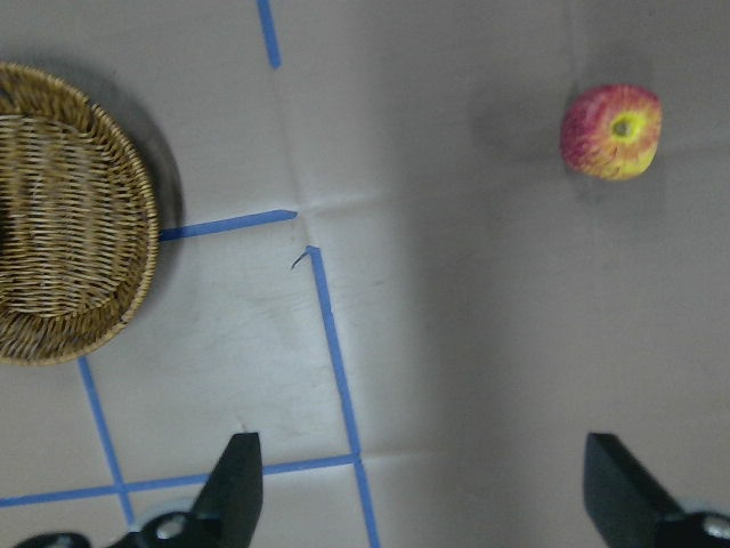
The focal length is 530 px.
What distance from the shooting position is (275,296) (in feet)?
1.633

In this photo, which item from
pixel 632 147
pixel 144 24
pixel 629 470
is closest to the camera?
pixel 629 470

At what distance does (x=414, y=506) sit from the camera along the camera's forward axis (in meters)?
0.529

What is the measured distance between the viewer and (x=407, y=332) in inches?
19.64

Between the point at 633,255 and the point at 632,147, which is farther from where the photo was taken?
the point at 633,255

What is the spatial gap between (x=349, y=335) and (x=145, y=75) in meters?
0.295

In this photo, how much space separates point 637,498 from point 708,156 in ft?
1.445

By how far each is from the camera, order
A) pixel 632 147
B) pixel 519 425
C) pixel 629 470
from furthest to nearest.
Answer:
pixel 519 425 → pixel 632 147 → pixel 629 470

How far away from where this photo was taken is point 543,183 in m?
0.469

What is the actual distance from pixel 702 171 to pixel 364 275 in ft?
1.018

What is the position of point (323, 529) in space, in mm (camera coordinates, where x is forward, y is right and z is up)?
(539, -48, -262)

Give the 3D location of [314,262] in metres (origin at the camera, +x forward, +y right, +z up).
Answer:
(0.490, -0.052, 0.010)

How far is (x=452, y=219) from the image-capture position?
18.88 inches

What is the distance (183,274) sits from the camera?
1.633ft

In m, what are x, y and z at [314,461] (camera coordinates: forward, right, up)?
(0.526, -0.056, -0.188)

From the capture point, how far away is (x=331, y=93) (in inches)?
18.26

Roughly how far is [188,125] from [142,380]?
0.252 meters

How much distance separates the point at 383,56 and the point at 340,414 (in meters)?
0.334

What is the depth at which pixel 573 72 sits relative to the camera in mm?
452

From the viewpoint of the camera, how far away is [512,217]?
476 mm

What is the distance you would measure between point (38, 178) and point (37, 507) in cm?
34.4

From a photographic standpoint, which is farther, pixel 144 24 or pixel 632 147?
pixel 144 24

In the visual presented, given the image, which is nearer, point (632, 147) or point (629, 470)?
point (629, 470)
